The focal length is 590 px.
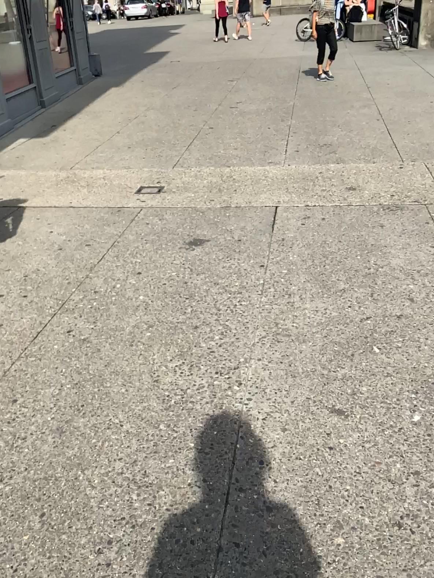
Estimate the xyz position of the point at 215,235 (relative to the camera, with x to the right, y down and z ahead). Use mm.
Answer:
(-8, -379, 4101)

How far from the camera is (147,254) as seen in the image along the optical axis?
12.6 feet

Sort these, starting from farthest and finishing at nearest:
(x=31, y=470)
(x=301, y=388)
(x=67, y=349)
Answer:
(x=67, y=349) → (x=301, y=388) → (x=31, y=470)

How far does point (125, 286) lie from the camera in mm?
3409

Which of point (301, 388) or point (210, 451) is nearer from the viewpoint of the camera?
point (210, 451)

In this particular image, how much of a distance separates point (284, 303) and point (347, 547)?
1.56 meters

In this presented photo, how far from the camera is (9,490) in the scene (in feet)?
6.54

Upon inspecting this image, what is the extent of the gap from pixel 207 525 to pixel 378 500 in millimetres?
556

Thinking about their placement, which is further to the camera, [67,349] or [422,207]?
[422,207]

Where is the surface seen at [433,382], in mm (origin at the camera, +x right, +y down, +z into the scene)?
(893, 390, 2457)

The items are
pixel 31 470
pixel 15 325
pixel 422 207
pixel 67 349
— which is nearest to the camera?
pixel 31 470

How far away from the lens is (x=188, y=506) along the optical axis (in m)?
1.91

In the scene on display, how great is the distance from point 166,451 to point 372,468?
730 mm

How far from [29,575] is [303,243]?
2727 mm

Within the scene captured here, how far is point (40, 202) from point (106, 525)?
3620mm

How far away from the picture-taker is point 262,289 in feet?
10.9

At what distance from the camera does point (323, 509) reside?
188cm

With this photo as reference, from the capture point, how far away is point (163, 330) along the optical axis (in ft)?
9.62

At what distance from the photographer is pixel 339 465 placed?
6.76ft

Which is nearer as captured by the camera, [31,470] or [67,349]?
[31,470]

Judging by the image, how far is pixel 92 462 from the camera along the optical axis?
82.8 inches

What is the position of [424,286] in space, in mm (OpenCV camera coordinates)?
(1133, -11, 3241)

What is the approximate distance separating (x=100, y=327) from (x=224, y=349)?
672mm
